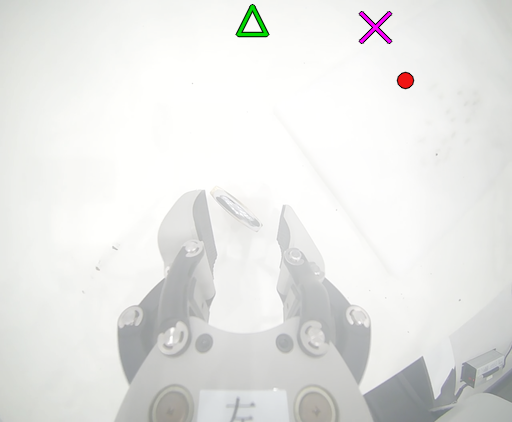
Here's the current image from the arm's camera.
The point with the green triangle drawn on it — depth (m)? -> 0.162
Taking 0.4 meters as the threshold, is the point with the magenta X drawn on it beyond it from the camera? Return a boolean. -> false
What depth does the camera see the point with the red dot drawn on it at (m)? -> 0.176
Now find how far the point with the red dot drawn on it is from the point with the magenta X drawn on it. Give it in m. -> 0.061
